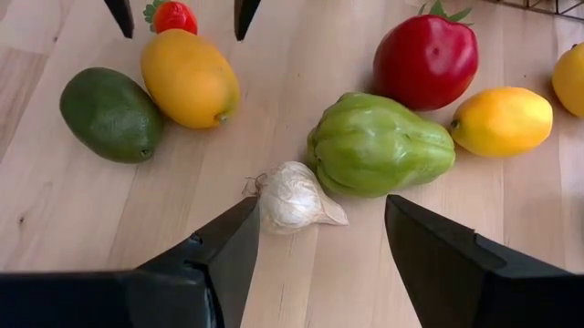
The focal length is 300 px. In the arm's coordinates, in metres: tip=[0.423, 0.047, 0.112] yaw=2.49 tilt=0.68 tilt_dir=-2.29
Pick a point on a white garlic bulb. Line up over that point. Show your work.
White garlic bulb: pixel (292, 196)
Spot straight below the gripper: (298, 238)
Gap right in the image ≈ -0.007 m
Gap up in the image ≈ 0.022 m
Image right, in the arm's axes = (cos(yaw), sin(yaw)) = (cos(2.49), sin(2.49)) = (-0.795, 0.606)
Image up, in the arm's axes = (-sin(yaw), cos(yaw)) = (-0.606, -0.795)
Move = gap right × image right + gap up × image up = -0.007 × (-0.795, 0.606) + 0.022 × (-0.606, -0.795) = (-0.008, -0.022) m
Target = tip + move = (0.423, 0.047) + (-0.008, -0.022) = (0.415, 0.025) m
Length of the move = √((-0.008)² + (-0.022)²) = 0.023 m
Lined up before moving (within 0.02 m)? 0.023 ≥ 0.02, so no
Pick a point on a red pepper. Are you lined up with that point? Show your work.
Red pepper: pixel (424, 59)
Spot straight below the gripper: (298, 238)
Gap right in the image ≈ 0.078 m
Gap up in the image ≈ 0.110 m
Image right, in the arm's axes = (cos(yaw), sin(yaw)) = (cos(2.49), sin(2.49)) = (-0.795, 0.606)
Image up, in the arm's axes = (-sin(yaw), cos(yaw)) = (-0.606, -0.795)
Move = gap right × image right + gap up × image up = 0.078 × (-0.795, 0.606) + 0.110 × (-0.606, -0.795) = (-0.129, -0.040) m
Target = tip + move = (0.423, 0.047) + (-0.129, -0.040) = (0.294, 0.007) m
Length of the move = √((-0.129)² + (-0.040)²) = 0.135 m
Lined up (within 0.02 m)? 0.135 ≥ 0.02, so no
